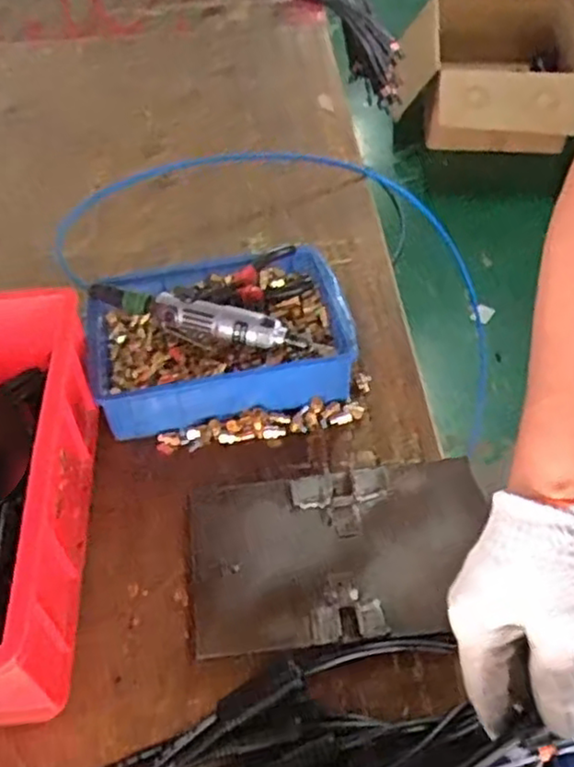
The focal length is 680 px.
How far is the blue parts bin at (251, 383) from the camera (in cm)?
81.4
